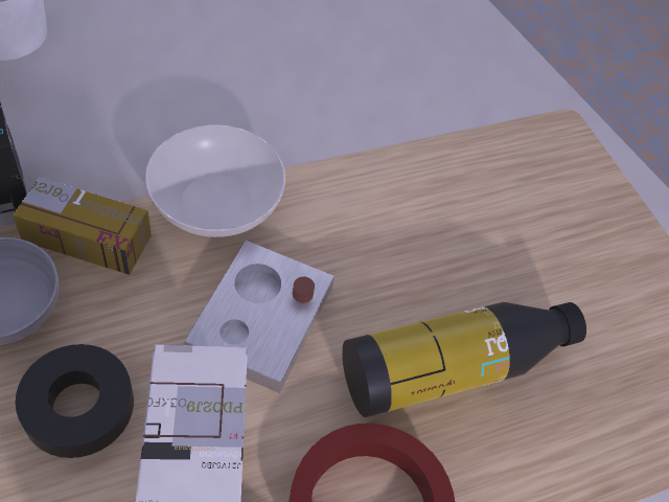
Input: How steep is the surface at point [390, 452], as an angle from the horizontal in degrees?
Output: 89
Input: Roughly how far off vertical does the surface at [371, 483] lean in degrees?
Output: 90
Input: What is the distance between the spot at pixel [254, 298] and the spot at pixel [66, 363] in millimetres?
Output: 137
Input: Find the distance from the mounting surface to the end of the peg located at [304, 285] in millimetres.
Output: 11
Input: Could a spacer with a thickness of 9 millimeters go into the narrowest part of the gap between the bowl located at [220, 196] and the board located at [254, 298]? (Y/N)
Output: N.
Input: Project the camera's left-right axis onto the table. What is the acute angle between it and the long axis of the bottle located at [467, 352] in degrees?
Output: 18
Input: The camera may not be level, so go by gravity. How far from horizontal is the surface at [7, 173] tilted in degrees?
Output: 90
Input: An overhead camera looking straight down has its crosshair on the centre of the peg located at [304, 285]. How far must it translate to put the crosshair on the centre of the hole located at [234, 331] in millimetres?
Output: 58
